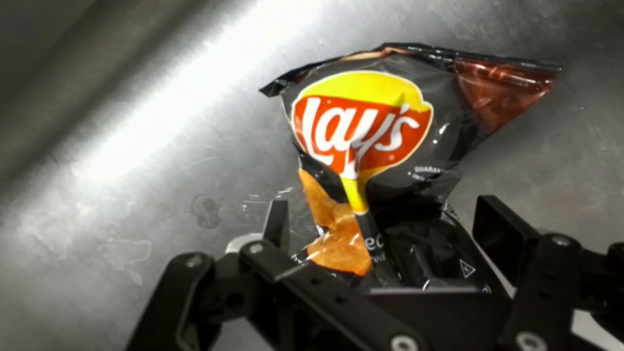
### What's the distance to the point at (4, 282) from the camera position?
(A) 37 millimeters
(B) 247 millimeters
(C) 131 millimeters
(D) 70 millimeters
(B) 247 millimeters

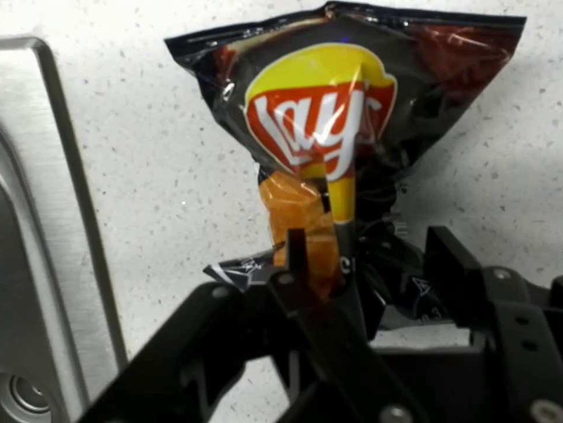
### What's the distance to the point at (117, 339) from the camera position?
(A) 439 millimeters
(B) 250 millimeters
(B) 250 millimeters

